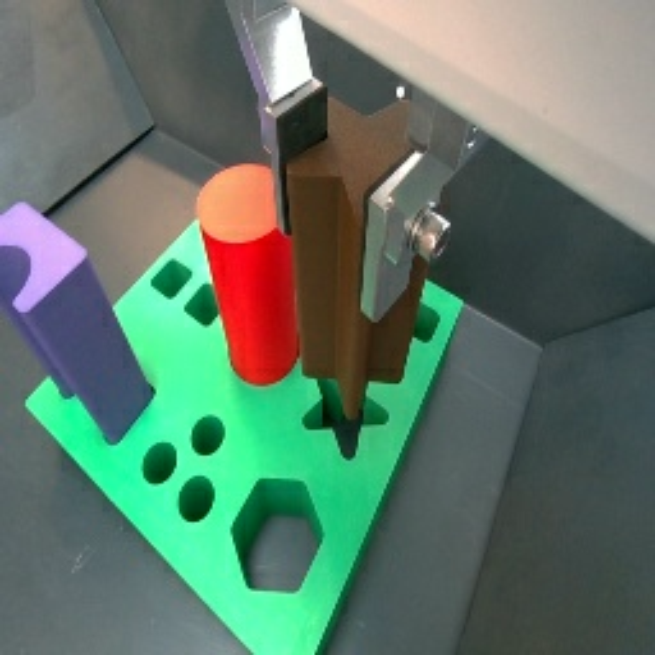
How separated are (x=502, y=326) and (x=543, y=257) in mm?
61

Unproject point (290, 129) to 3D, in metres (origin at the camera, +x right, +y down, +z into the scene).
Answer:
(-0.010, -0.049, 0.132)

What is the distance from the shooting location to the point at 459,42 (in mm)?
69

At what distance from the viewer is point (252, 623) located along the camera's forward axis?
0.679 ft

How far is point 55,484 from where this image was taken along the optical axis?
0.967 feet

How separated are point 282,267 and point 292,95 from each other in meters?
0.099

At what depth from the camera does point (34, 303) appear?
0.181m

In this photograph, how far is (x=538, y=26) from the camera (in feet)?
0.201

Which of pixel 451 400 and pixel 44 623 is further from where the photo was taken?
pixel 451 400

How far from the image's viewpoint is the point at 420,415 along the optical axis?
11.78 inches

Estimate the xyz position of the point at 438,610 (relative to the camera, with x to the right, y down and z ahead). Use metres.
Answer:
(0.076, 0.136, 0.254)

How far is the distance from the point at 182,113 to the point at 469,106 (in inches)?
18.77

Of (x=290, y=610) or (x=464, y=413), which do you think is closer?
(x=290, y=610)

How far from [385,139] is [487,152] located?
20.8 centimetres

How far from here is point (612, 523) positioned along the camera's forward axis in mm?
220

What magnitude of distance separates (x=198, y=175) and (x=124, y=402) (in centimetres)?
28.0

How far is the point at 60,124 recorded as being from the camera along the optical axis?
450 millimetres

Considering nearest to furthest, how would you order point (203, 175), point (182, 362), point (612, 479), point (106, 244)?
point (612, 479), point (182, 362), point (106, 244), point (203, 175)

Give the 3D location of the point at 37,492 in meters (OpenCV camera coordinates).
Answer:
(-0.209, 0.092, 0.292)

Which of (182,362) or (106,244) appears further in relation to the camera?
(106,244)

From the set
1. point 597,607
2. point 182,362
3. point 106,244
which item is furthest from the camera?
point 106,244

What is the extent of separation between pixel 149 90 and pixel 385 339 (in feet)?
1.515

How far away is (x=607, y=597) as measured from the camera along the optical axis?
0.659 feet
